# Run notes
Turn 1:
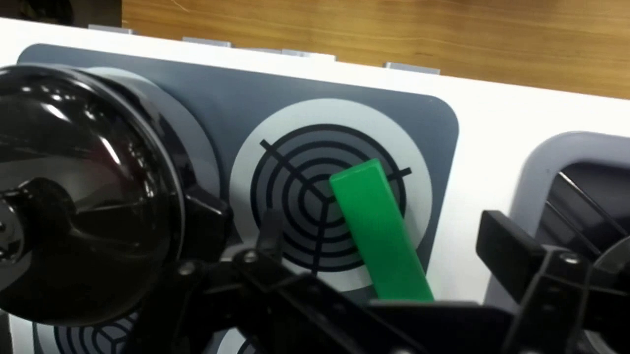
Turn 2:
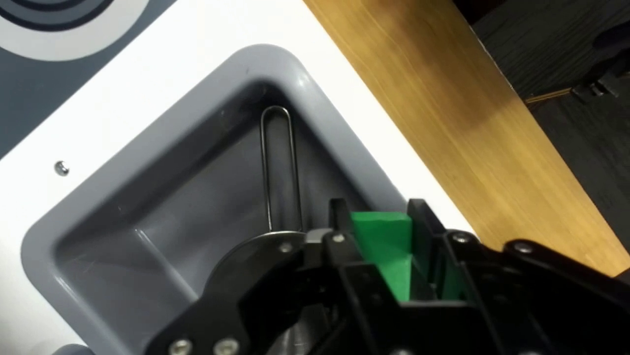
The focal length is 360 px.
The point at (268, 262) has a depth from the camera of eleven centimetres.
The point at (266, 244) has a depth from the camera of twelve centimetres.
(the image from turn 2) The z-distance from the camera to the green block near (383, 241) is sixteen centimetres.
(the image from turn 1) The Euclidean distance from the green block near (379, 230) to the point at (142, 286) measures twelve centimetres.
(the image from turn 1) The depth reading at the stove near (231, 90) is twenty centimetres.
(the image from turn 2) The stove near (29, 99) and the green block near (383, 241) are nineteen centimetres apart.
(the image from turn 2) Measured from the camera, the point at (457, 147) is sixty-nine centimetres away.
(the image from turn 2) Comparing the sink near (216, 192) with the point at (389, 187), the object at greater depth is the sink near (216, 192).
